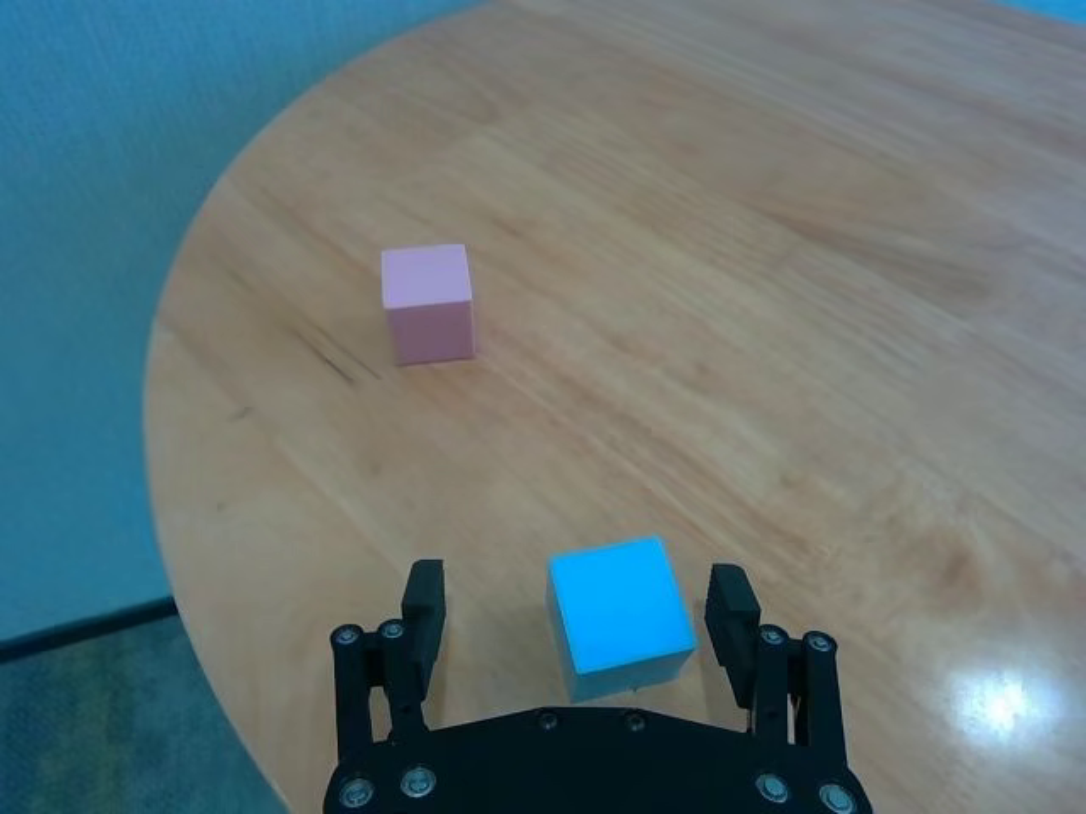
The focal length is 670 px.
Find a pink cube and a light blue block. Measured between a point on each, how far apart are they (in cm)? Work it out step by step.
Pink cube: pixel (425, 278), depth ≈ 23.3 cm
Light blue block: pixel (623, 631), depth ≈ 15.9 cm
Difference across the image ≈ 11.6 cm
Depth difference = 23.3 - 15.9 = 7.4 cm
Straight-line distance = √(difference across the image² + depth difference²) = √(11.6² + 7.4²) = 13.8 cm
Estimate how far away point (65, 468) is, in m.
0.666
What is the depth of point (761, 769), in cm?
9.9
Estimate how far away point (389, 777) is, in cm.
9.6
